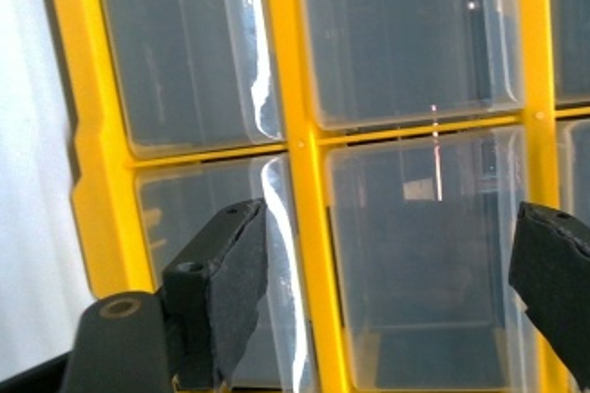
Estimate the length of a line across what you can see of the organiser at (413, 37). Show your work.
True span ≈ 7.9 cm
Opposite edges: (312, 54), (518, 41)
Span in the image = √((518 - 312)² + (54 - 41)²) = 206 px
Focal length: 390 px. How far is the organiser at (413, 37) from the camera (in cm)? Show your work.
Distance = focal length · true span / span in the image = 390 · 7.9 / 206 = 15.0 cm
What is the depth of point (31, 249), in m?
0.164
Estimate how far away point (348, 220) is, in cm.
17.2
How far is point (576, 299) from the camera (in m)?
0.076
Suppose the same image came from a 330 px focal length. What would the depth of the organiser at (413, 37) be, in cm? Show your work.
Distance = focal length · true span / span in the image = 330 · 7.9 / 206 = 12.7 cm
